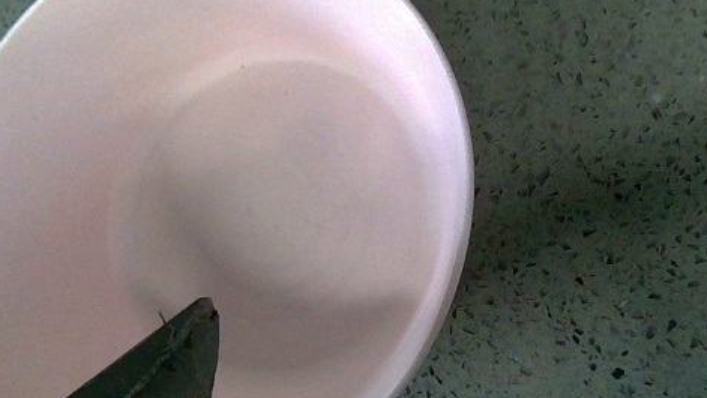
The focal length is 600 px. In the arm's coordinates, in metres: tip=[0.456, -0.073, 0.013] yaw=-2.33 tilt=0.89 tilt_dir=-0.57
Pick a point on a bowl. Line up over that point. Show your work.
Bowl: at (207, 191)
Spot straight below the gripper: (491, 339)
Error right in the image ~ -0.077 m
Error up in the image ~ 0.040 m
Image right, in the arm's axes = (cos(yaw), sin(yaw)) = (cos(-2.33), sin(-2.33)) = (-0.688, -0.725)
Image up, in the arm's axes = (-sin(yaw), cos(yaw)) = (0.725, -0.688)
Move = error right * image right + error up * image up = -0.077 * (-0.688, -0.725) + 0.040 * (0.725, -0.688) = (0.082, 0.028) m
Goal = tip + move = (0.456, -0.073) + (0.082, 0.028) = (0.538, -0.045) m
Distance to move = sqrt(0.082**2 + 0.028**2) = 0.087 m
Lined up before moving (within 0.02 m)? 0.087 >= 0.02, so no
